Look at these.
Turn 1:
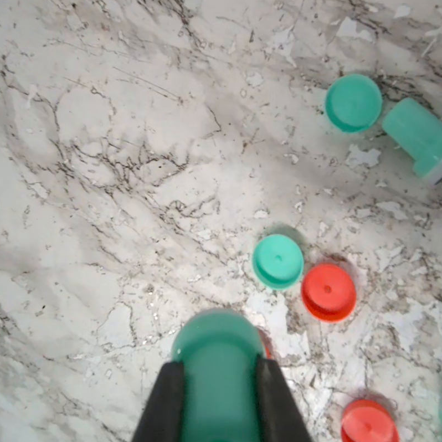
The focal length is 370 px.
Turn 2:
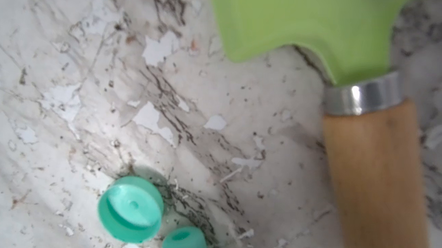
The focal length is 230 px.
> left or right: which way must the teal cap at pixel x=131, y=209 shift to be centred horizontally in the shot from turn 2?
right
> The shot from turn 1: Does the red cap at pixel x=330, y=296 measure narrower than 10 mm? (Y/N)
N
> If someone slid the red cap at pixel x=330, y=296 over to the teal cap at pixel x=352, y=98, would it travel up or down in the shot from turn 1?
up
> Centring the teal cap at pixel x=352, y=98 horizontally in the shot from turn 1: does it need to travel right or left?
left
